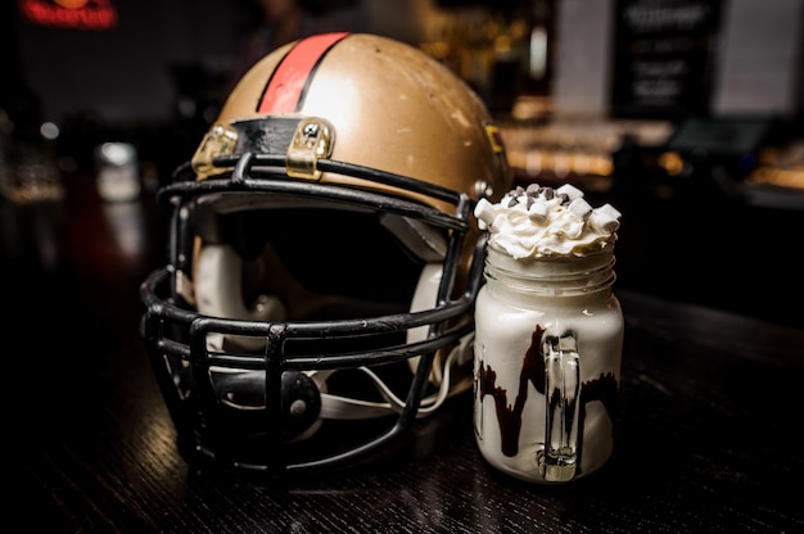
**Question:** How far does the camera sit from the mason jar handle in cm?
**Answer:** 42.6

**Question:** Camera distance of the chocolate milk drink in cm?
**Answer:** 42.8

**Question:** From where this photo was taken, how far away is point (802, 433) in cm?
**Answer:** 51.0

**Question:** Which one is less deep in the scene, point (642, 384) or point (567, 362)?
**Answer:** point (567, 362)

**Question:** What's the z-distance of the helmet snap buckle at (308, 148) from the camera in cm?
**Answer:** 48.5

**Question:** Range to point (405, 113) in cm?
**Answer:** 51.6

